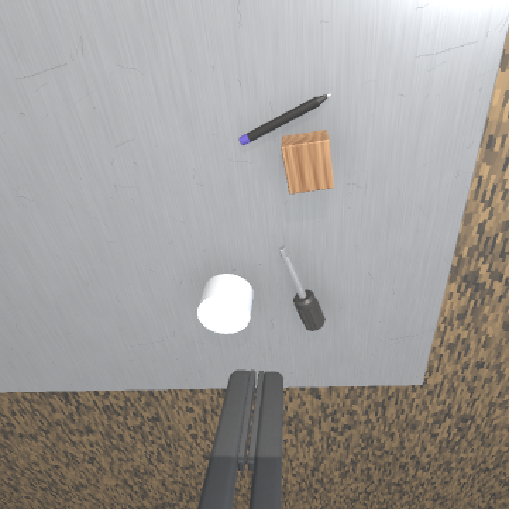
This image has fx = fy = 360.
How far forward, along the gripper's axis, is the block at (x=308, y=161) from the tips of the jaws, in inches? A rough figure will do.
9 in.
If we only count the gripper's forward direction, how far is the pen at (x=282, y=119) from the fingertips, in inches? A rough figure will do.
10 in.
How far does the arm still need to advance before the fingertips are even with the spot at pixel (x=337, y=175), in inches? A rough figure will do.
10 in.
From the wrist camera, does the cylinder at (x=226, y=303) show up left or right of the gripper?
Left.
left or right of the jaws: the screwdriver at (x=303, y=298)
Right.
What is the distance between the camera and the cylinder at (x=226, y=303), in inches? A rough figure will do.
15 in.
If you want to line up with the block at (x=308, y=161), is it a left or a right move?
Right.
